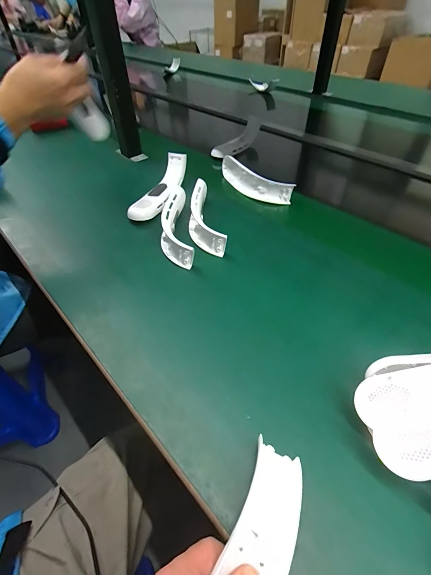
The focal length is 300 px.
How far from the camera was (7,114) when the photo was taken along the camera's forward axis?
0.46 metres

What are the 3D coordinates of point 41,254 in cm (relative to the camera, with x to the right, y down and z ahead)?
(-30.2, -5.7, 51.5)

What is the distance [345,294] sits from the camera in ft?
1.37

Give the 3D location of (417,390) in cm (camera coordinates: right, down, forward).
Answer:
(19.0, 9.7, 28.0)

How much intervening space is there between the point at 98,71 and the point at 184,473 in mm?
778

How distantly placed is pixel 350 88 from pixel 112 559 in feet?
5.45

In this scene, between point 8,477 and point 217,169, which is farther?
point 8,477

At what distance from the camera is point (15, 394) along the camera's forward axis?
938 mm

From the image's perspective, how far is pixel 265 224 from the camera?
569mm

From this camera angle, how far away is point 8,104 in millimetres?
438

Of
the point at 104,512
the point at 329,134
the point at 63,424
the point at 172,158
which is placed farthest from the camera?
the point at 329,134

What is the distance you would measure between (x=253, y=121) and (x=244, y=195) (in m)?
0.34

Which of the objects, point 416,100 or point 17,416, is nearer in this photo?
point 17,416

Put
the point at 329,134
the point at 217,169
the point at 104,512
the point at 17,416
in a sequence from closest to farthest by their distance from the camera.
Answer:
the point at 104,512 → the point at 217,169 → the point at 17,416 → the point at 329,134

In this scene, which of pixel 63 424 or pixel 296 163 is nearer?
pixel 63 424

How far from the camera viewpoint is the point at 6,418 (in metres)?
0.94

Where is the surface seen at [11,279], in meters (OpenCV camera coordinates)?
(-0.515, -0.020, 0.749)

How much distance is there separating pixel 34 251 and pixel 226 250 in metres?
0.33

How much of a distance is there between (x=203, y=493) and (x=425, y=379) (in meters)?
0.23

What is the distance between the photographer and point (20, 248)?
509 mm

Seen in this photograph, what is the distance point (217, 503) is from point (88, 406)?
100.9cm

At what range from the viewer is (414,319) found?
38.6 cm

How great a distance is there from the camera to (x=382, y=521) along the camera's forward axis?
251 mm
